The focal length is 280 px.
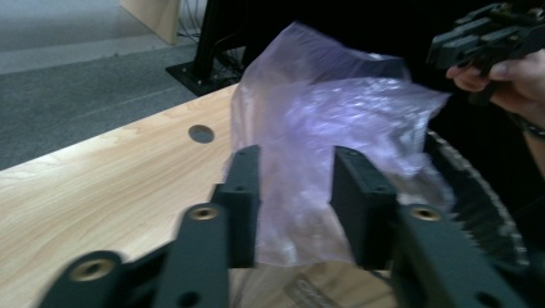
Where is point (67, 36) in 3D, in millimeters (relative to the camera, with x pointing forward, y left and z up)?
(1592, 1180, 679)

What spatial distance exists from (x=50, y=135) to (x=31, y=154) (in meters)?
0.12

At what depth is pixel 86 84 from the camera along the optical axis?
1403 mm

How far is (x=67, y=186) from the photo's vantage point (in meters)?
0.37

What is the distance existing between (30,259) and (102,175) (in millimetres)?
131

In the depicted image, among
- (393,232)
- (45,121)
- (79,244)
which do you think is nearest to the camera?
(393,232)

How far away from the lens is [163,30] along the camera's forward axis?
1.94 meters

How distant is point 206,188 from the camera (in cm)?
45.1

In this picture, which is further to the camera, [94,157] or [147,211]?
[94,157]

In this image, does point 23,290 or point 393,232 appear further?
point 23,290

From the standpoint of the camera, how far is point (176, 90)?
1.62 metres

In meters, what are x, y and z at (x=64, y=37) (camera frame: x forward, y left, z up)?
(1.578, 1.184, 0.665)

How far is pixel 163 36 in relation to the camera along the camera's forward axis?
1962 mm

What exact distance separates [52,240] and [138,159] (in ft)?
0.51

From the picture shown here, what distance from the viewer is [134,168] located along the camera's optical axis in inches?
16.88

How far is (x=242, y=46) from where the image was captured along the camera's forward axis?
5.718 ft

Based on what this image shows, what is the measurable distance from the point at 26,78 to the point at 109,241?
1413 millimetres

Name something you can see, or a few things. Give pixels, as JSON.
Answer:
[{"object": "film", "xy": [334, 109]}]
